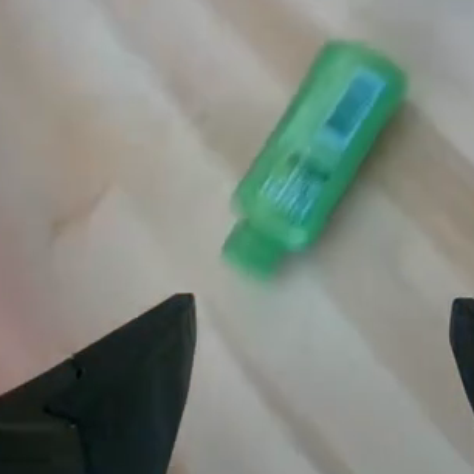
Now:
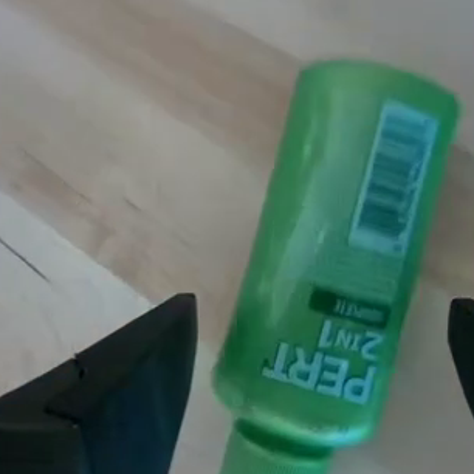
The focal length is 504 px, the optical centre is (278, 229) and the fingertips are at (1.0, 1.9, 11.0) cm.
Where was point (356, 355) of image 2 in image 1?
[305, 191]
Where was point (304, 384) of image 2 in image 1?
[274, 198]
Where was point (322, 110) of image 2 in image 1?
[328, 67]
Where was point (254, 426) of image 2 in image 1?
[247, 220]
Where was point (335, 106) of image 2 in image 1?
[335, 65]
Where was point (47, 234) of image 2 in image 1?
[174, 114]
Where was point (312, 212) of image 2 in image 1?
[302, 115]
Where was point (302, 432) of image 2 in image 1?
[270, 230]
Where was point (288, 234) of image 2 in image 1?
[288, 123]
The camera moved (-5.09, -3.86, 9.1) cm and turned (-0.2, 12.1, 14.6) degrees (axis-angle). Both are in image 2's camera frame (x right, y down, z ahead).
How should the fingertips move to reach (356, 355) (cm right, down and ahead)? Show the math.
Same point in image 1: (305, 191)
Lens distortion: small
Corrected for the turn = (305, 191) rotated by (0.2, -12.1, -14.6) degrees = (188, 197)
Shift in x = 188 - 356 = -168 px
Pixels from centre = 188 - 278 = -90 px
Depth = (focal length * move right - pixels from centre * move ahead) / shift = (504 * (-5.09) - (-90) * 9.1) / (-168) = (-2565.36 - (-819)) / (-168) = -1746.36 / (-168) = 10.4 cm
Right of the camera = (x - centre x) * depth / focal length = (356 - 278) * 10.4 / 504 = 1.6 cm
Down from the camera = (y - centre y) * depth / focal length = (355 - 229) * 10.4 / 504 = 2.6 cm
From the fingertips = (right, down, depth) - fingertips = (1.6, 2.6, 10.4) - (1.0, 1.9, 11.0) = (0.6, 0.7, -0.6) cm
Between the fingers? yes
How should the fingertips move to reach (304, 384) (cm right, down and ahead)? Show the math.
Same point in image 1: (274, 198)
Lens distortion: small
Corrected for the turn = (274, 198) rotated by (0.2, -12.1, -14.6) degrees = (159, 211)
Shift in y = 211 - 384 = -173 px
Pixels from centre = 211 - 229 = -18 px
Depth = (focal length * move down - pixels from centre * move ahead) / shift = (504 * (-3.86) - (-18) * 9.1) / (-173) = (-1945.44 - (-163.8)) / (-173) = -1781.64 / (-173) = 10.3 cm
Right of the camera = (x - centre x) * depth / focal length = (304 - 278) * 10.3 / 504 = 0.5 cm
Down from the camera = (y - centre y) * depth / focal length = (384 - 229) * 10.3 / 504 = 3.2 cm
From the fingertips = (right, down, depth) - fingertips = (0.5, 3.2, 10.3) - (1.0, 1.9, 11.0) = (-0.5, 1.3, -0.7) cm
Between the fingers? yes
